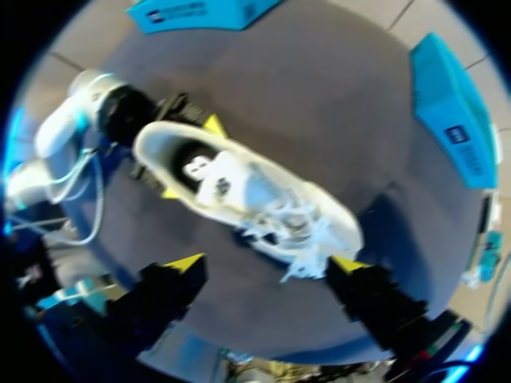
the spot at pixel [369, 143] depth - 9.1 inches
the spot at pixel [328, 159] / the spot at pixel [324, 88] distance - 4.9 inches
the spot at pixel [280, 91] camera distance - 9.0 inches
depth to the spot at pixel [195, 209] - 5.5 inches
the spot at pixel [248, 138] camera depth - 9.2 inches
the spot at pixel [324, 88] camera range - 8.9 inches
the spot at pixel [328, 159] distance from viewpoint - 9.2 inches
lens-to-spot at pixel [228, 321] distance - 9.7 inches
